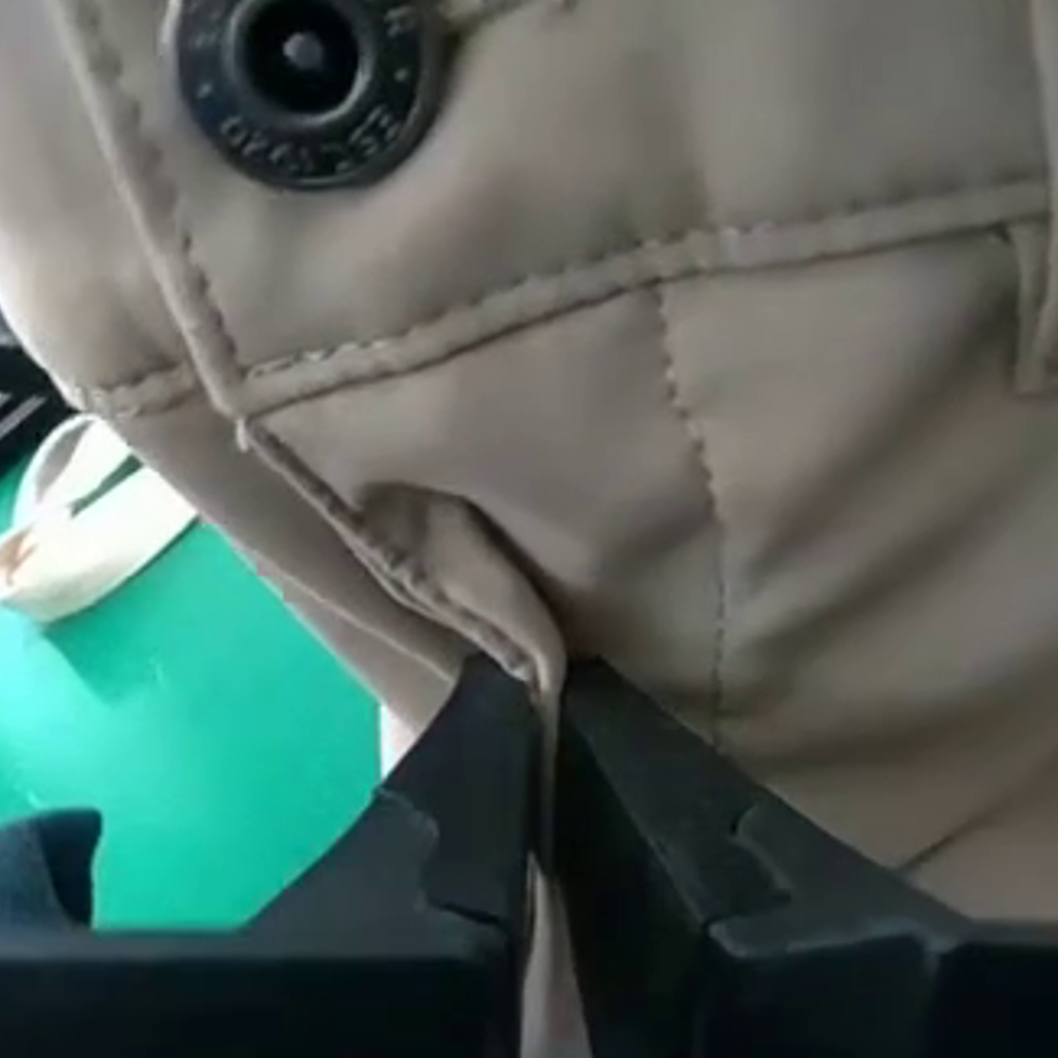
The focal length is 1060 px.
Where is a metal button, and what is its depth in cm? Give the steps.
Location: (304, 50)
Edges: (177, 69), (441, 69)
Size in pixels = 441 - 177 = 264 px
Physical size ≈ 2.1 cm
Distance from the camera = focal length * physical size / size in pixels = 1060 * 2.1 / 264 = 8.4 cm
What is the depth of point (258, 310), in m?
0.092
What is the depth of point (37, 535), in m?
0.441
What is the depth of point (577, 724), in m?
0.089
